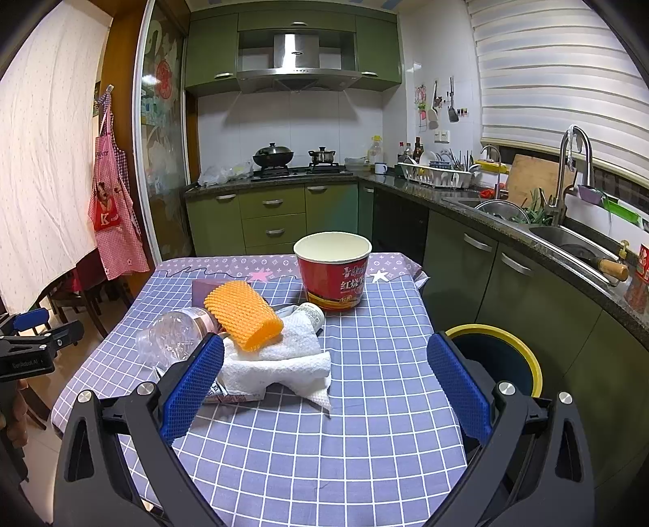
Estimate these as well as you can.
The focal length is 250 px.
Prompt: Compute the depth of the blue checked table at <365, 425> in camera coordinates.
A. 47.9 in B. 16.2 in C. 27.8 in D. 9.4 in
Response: D. 9.4 in

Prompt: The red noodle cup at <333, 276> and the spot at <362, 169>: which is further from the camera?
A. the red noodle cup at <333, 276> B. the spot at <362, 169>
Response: B. the spot at <362, 169>

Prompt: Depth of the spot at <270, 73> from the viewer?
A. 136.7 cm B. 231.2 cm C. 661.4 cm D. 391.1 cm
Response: A. 136.7 cm

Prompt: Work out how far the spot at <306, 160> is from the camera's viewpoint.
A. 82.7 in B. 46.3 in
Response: A. 82.7 in

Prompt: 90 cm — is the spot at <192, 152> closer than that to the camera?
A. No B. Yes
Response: A. No

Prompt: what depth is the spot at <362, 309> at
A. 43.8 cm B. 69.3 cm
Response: A. 43.8 cm

